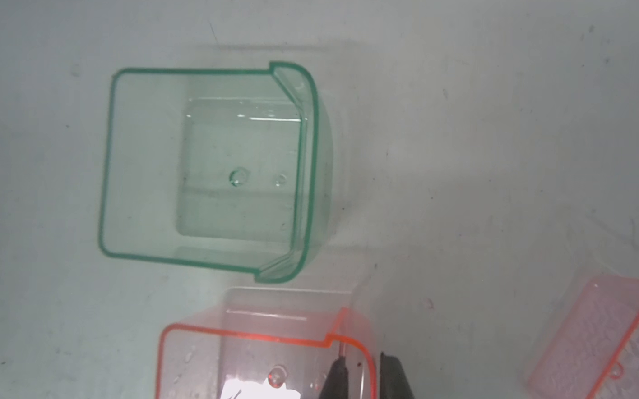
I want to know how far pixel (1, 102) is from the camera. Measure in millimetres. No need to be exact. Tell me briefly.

That's 129 millimetres.

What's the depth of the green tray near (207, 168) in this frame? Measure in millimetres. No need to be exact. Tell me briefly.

Roughly 120 millimetres.

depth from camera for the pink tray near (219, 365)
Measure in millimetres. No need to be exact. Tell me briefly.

115 millimetres from the camera.

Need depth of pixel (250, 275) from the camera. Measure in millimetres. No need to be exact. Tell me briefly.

I'd say 117 millimetres.

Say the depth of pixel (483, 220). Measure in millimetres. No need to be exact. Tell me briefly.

Pixel (483, 220) sits about 109 millimetres away.

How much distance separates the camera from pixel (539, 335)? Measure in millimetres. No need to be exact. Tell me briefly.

Its depth is about 106 millimetres.

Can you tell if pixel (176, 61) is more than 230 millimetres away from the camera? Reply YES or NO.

NO

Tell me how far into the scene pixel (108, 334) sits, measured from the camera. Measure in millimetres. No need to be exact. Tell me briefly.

I'd say 122 millimetres.

